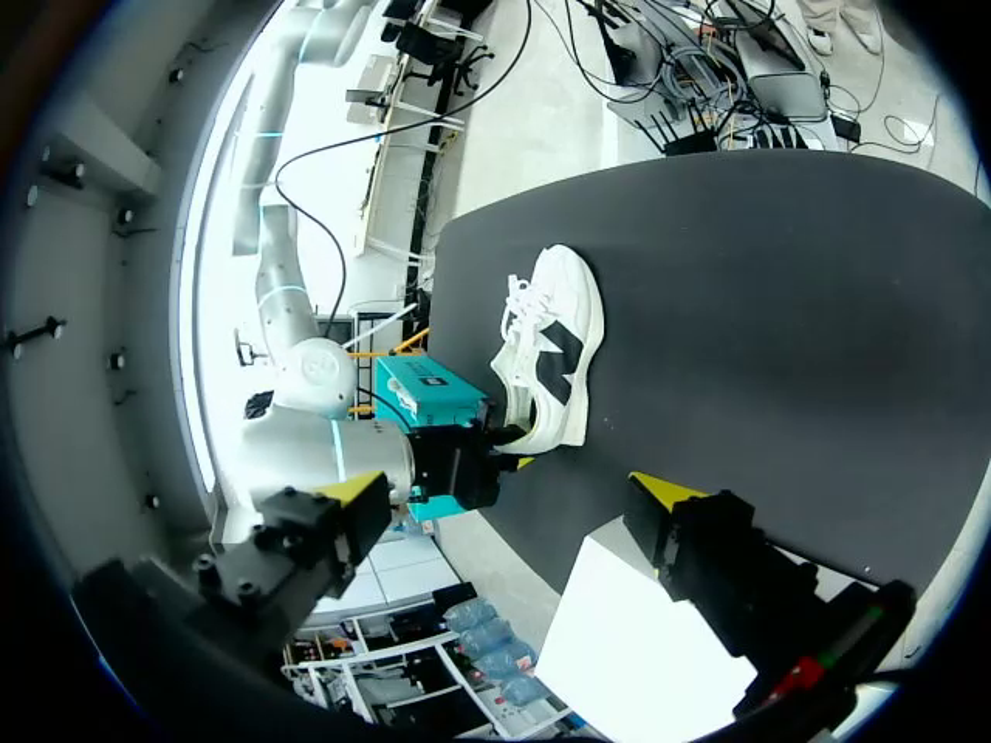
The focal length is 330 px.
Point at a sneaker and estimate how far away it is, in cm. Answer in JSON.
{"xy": [550, 349], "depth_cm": 40.5}
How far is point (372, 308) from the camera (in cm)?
317.6
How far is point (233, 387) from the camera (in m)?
2.504
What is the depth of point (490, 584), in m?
2.257
